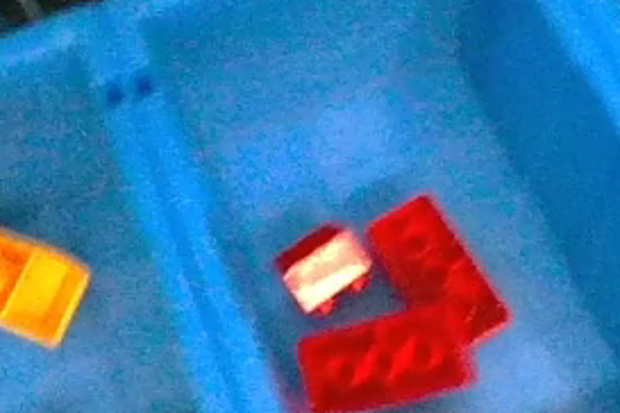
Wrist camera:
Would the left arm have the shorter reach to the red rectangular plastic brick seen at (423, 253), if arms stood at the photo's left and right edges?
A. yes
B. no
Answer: B. no
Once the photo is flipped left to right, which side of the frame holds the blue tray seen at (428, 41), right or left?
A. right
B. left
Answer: B. left
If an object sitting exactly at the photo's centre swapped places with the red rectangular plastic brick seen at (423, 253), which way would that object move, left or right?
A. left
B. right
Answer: B. right
